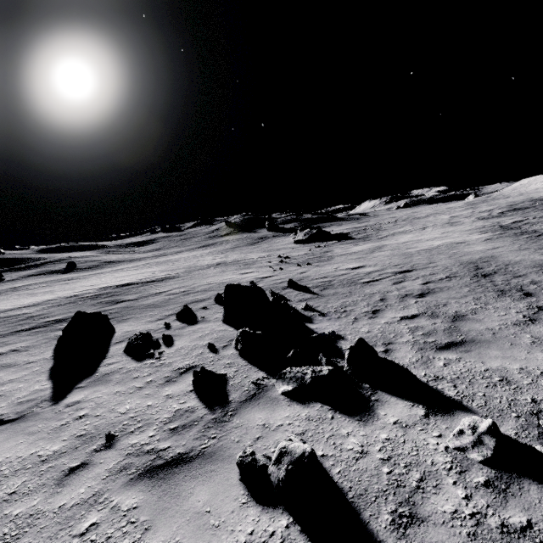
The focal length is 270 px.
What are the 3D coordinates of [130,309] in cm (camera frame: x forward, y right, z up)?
(1387, -722, -193)

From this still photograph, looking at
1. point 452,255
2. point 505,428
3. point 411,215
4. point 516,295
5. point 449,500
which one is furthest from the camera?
point 411,215

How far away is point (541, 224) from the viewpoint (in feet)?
69.2

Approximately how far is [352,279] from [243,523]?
38.5 ft

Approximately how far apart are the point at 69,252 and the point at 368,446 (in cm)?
9457

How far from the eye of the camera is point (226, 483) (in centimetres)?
324

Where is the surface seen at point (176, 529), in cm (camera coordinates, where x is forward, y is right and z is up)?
(278, -97, -264)

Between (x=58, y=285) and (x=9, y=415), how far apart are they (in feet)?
93.6

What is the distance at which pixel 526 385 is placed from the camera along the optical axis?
4.30 metres

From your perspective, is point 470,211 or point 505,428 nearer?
point 505,428

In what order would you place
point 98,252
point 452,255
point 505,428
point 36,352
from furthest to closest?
point 98,252, point 452,255, point 36,352, point 505,428

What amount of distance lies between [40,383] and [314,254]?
2156cm

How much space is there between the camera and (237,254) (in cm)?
3725

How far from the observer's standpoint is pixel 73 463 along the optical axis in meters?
3.86

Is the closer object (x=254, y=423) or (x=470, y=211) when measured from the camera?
(x=254, y=423)

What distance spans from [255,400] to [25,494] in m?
3.20

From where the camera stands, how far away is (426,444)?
3434mm

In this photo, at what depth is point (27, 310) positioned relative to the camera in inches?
679

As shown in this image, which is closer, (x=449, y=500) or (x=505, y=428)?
(x=449, y=500)

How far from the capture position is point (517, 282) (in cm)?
945

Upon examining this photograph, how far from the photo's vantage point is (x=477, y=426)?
3.34 metres

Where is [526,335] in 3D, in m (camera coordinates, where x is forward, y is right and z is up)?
(5.91, 5.55, -1.39)

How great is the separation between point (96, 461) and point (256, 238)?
59.8 metres
